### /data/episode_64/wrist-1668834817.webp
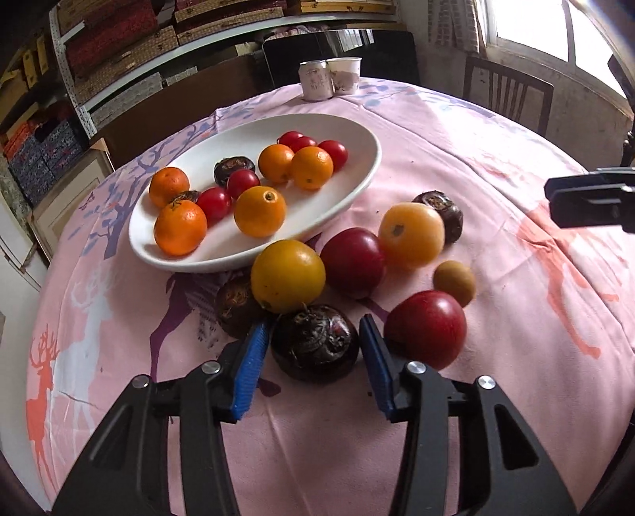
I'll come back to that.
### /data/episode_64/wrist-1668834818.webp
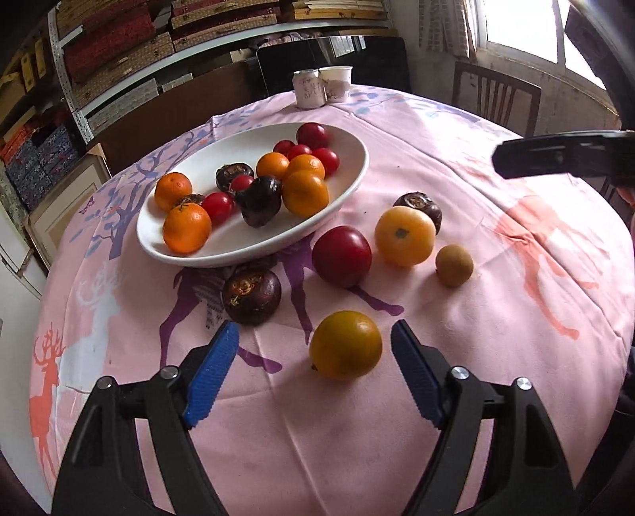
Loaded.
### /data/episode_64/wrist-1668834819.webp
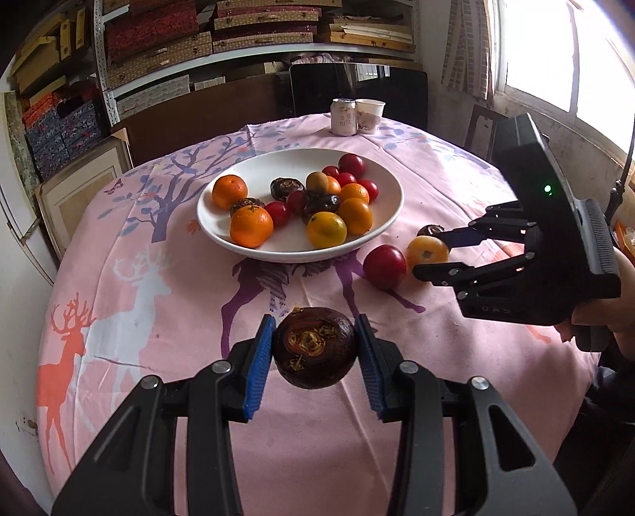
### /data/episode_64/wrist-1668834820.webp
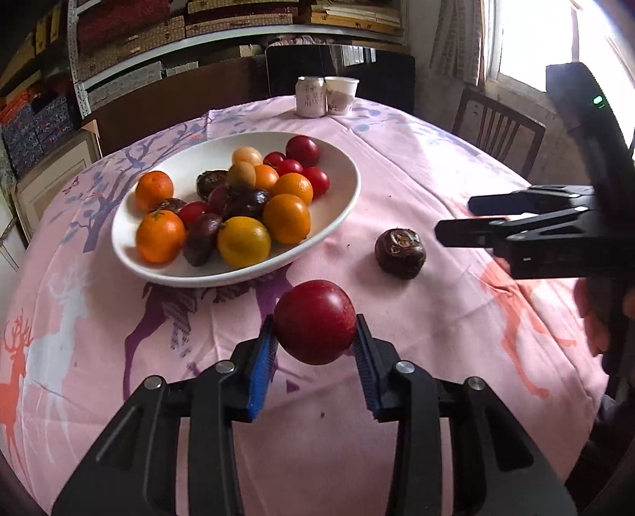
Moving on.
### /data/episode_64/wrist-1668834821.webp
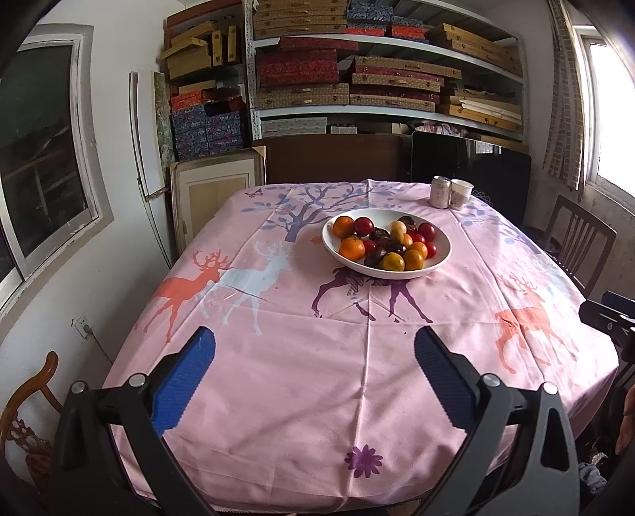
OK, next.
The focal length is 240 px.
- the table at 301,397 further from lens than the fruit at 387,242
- no
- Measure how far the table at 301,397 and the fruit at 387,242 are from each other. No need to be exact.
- approx 30 cm
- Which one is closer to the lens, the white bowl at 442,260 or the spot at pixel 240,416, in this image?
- the spot at pixel 240,416
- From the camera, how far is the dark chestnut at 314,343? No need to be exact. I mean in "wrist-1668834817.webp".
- The dark chestnut at 314,343 sits about 10 cm away.
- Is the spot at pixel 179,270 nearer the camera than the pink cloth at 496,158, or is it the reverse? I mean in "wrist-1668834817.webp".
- The spot at pixel 179,270 is nearer.
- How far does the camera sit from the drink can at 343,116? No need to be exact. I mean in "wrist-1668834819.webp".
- 50 cm, roughly.
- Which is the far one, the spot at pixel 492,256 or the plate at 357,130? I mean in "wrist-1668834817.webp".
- The plate at 357,130, it's more distant.
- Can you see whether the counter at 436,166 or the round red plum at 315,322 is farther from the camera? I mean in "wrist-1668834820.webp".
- The counter lies farther out.
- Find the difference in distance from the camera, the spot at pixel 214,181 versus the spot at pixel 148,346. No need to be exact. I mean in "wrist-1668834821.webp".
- Around 108 cm deeper.
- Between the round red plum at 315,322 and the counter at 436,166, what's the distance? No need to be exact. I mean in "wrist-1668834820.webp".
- Close to 31 cm.
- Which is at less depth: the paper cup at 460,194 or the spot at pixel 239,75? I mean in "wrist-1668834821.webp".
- The paper cup at 460,194.
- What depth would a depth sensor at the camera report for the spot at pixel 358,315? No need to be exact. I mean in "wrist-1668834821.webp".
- I'd say 33 cm.
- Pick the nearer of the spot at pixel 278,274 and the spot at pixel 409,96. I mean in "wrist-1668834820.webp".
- The closer one is the spot at pixel 278,274.
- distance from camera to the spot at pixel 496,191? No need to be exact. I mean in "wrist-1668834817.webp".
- 18 cm.
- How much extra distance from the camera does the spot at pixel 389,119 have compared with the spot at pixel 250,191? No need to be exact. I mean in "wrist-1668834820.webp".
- That's about 24 cm.
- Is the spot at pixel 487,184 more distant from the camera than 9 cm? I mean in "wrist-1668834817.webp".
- yes
